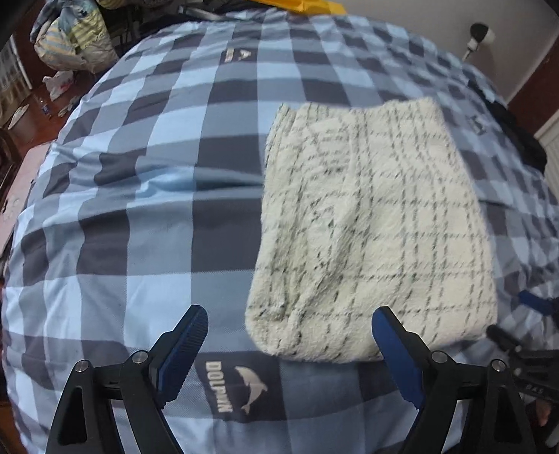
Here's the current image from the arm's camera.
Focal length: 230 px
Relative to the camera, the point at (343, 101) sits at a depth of 34.2 centimeters.
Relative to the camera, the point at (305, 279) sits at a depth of 17.8 centimeters.
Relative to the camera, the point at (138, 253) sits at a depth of 21.2 centimeters.
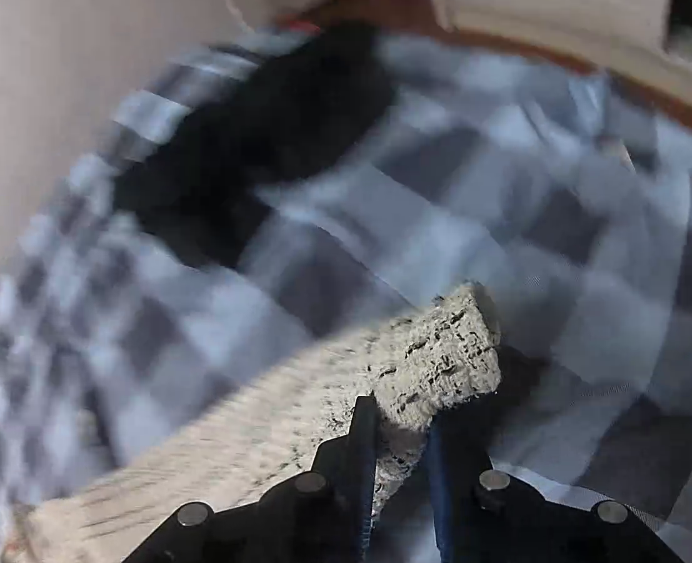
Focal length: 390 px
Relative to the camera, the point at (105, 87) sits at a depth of 136.7 centimeters.
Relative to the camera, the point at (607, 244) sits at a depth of 24.2 centimeters.
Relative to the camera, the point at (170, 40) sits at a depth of 146.0 centimeters.
